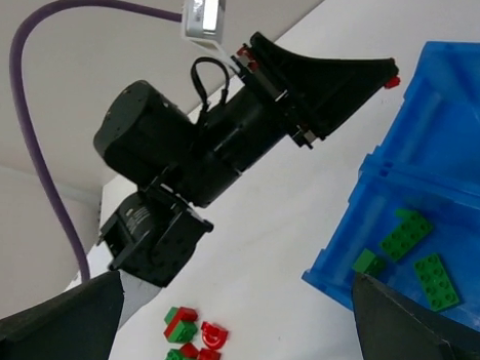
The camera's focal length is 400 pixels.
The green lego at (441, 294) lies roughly 38 centimetres from the fingertips.
